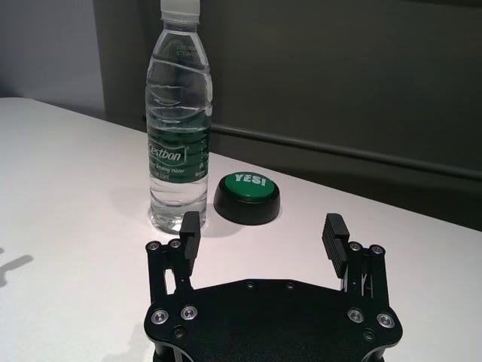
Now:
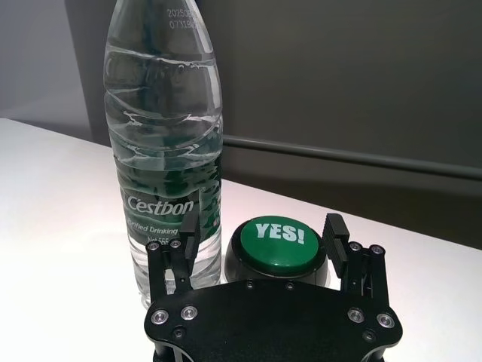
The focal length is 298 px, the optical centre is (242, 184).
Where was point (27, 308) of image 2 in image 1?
[84, 215]
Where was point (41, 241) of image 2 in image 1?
[83, 182]
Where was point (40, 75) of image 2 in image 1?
[65, 64]
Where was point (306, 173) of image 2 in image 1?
[282, 159]
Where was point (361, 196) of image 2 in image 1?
[327, 180]
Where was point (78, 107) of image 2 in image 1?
[96, 92]
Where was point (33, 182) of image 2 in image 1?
[67, 146]
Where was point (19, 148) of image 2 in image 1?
[49, 122]
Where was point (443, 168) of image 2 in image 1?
[387, 156]
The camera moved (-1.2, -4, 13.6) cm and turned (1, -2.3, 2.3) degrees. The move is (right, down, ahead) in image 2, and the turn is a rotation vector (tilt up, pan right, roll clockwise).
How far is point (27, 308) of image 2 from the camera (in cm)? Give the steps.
Match in image 1: (84, 215)
Lens distortion: small
Corrected for the turn = (84, 215) rotated by (-1, 2.3, -2.3) degrees = (100, 226)
Shift in y = 226 − 308 = -82 px
Pixels from centre = 226 − 184 = 42 px
Depth = (focal length × move down − pixels from centre × move ahead) / shift = (298 × (-4) − 42 × 13.6) / (-82) = (-1192 − 571.2) / (-82) = -1763.2 / (-82) = 21.5 cm
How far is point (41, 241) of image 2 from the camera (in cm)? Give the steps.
Match in image 1: (83, 182)
Lens distortion: small
Corrected for the turn = (83, 182) rotated by (-1, 2.3, -2.3) degrees = (98, 193)
Shift in x = 98 − 41 = 57 px
Pixels from centre = 98 − 242 = -144 px
Depth = (focal length × move right − pixels from centre × move ahead) / shift = (298 × (-1.2) − (-144) × 13.6) / 57 = (-357.6 − (-1958.4)) / 57 = 1600.8 / 57 = 28.1 cm
